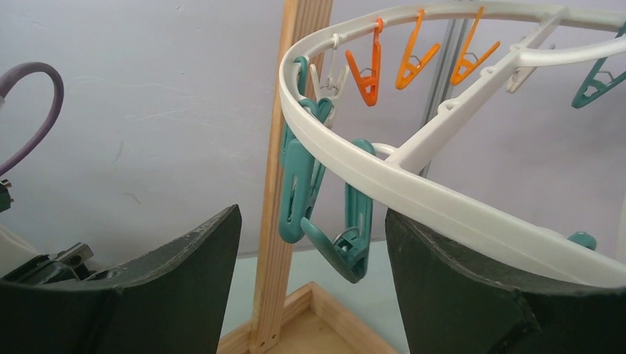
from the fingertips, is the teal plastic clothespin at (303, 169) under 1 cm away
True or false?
false
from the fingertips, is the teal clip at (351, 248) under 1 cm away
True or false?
false
